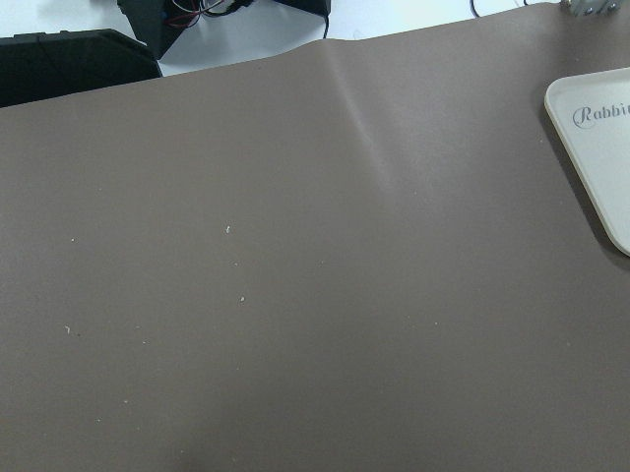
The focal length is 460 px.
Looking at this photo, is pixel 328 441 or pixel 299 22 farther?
pixel 299 22

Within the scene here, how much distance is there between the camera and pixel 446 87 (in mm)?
518

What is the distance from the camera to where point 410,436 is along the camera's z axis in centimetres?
37.7

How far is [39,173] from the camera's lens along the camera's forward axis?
1.518 ft

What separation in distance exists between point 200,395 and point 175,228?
0.158 metres

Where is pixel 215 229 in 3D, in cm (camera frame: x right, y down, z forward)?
(-9.7, -0.9, 44.4)

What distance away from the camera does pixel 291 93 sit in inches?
20.04

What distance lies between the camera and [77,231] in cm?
44.0

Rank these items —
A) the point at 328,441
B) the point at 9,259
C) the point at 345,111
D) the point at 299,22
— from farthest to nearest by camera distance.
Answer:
the point at 299,22 → the point at 345,111 → the point at 9,259 → the point at 328,441

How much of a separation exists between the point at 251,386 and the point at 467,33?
1.538ft

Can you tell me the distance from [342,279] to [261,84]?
0.244 metres

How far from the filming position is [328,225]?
44.8 cm

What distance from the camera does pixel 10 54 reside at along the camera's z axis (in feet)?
1.560

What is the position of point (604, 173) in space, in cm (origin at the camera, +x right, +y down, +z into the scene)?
(30.2, -6.8, 47.7)

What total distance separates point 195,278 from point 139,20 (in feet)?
1.250

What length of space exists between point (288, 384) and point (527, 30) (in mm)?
496

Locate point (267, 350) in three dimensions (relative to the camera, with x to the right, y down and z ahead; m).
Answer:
(-0.042, 0.098, 0.401)

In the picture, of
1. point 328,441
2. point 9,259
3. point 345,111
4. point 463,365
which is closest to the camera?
point 328,441

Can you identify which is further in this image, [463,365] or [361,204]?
[361,204]

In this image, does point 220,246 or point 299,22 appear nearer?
point 220,246

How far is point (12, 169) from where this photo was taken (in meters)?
0.464

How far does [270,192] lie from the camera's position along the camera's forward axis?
1.513ft

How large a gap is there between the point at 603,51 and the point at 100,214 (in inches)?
23.49
